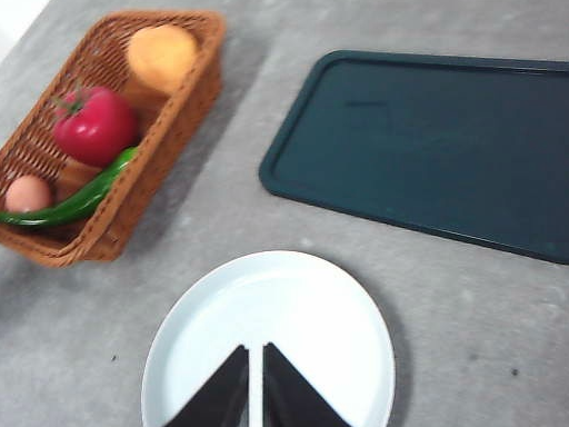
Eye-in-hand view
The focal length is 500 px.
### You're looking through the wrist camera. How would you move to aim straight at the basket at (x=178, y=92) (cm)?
Left 6.7 centimeters and up 3.3 centimeters

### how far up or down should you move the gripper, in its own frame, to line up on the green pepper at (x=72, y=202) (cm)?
Down 6.4 centimeters

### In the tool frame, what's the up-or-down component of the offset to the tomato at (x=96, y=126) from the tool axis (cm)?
Up 0.1 centimeters

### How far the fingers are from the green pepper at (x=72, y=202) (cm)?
38.8 centimeters

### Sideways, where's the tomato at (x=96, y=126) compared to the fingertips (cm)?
Left 14.9 centimeters

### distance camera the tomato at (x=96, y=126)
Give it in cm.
47.7 centimeters

